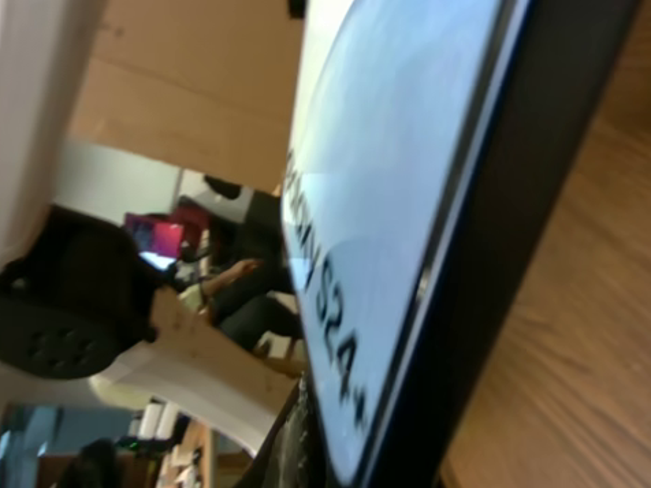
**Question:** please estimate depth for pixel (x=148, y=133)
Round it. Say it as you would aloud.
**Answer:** eighty-six centimetres

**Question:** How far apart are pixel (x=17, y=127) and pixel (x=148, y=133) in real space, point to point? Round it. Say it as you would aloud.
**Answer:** sixty-nine centimetres

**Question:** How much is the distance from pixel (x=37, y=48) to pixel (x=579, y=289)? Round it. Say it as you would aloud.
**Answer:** thirty-eight centimetres

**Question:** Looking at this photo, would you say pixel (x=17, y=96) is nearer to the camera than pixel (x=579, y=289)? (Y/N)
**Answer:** Y

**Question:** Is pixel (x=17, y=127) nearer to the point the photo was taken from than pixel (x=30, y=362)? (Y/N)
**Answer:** Y

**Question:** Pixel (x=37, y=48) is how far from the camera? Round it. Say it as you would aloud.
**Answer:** twenty centimetres

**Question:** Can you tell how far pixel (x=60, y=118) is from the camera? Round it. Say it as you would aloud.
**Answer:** twenty-two centimetres

